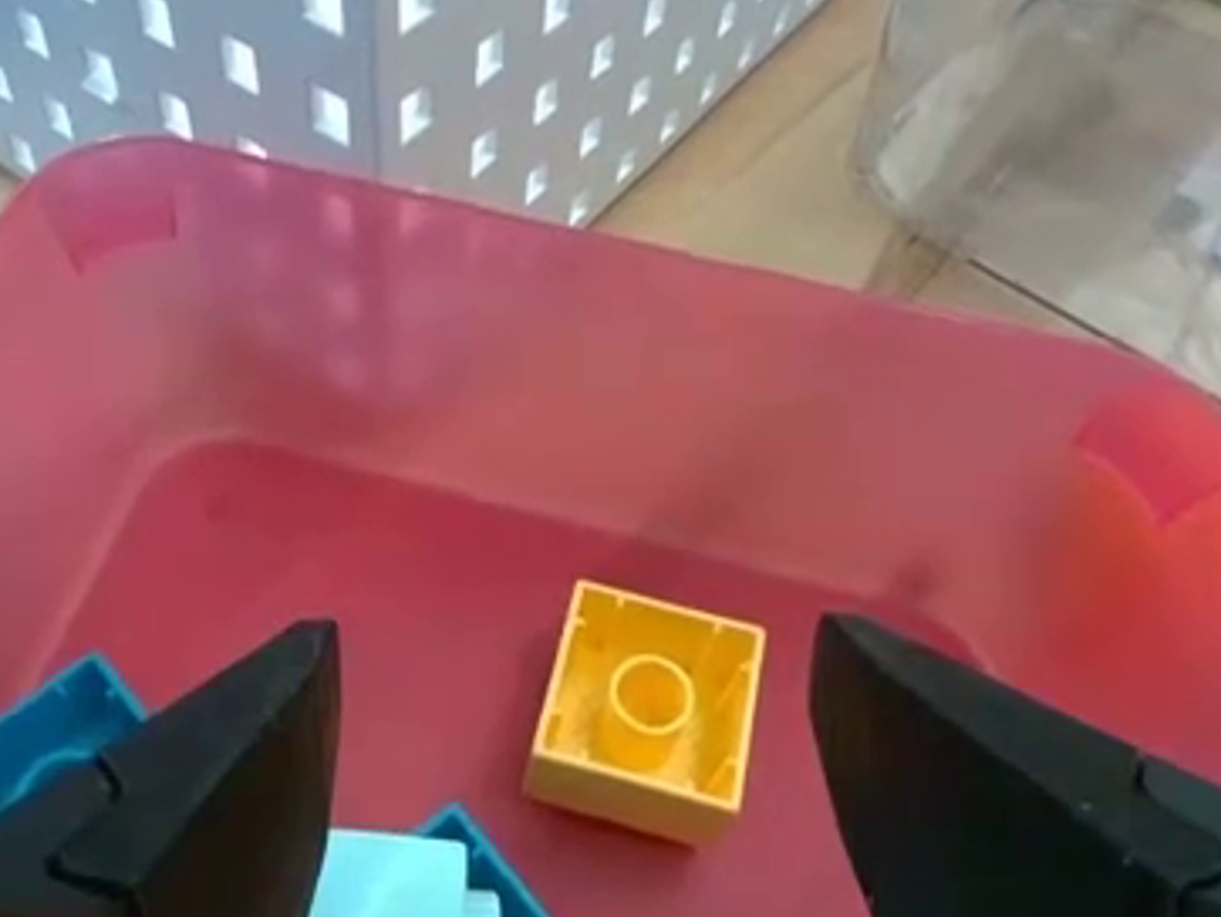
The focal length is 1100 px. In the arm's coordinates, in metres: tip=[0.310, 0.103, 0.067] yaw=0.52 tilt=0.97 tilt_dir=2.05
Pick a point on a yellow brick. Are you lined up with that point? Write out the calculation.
Yellow brick: pixel (645, 709)
Where the gripper would land if it went straight down: (519, 885)
Error right in the image ≈ 0.019 m
Error up in the image ≈ 0.023 m
Image right, in the arm's axes = (cos(yaw), sin(yaw)) = (cos(0.52), sin(0.52)) = (0.868, 0.497)
Image up, in the arm's axes = (-sin(yaw), cos(yaw)) = (-0.497, 0.868)
Move = error right * image right + error up * image up = 0.019 * (0.868, 0.497) + 0.023 * (-0.497, 0.868) = (0.005, 0.029) m
New position = tip + move = (0.310, 0.103) + (0.005, 0.029) = (0.315, 0.132) m
Length of the move = sqrt(0.005^2 + 0.029^2) = 0.029 m
Lined up (within 0.02 m)? 0.029 >= 0.02, so no
